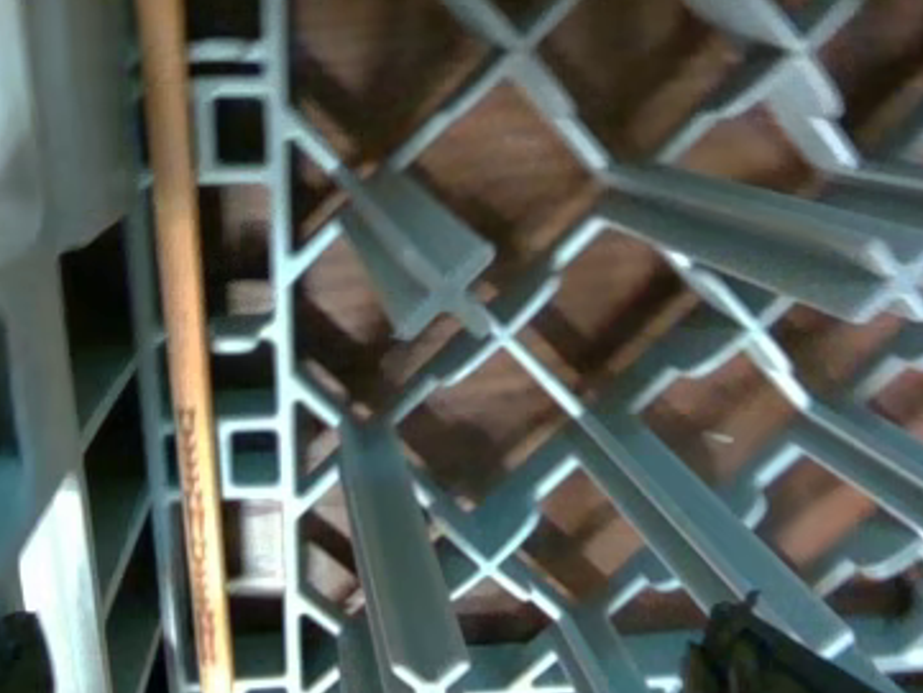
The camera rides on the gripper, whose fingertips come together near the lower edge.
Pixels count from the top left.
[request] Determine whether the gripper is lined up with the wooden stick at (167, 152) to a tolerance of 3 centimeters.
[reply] no
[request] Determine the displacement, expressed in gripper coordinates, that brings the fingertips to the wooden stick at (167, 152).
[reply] 3.3 centimeters to the left, 4.7 centimeters up, 7.6 centimeters forward
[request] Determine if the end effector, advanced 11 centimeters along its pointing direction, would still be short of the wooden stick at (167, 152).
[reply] no
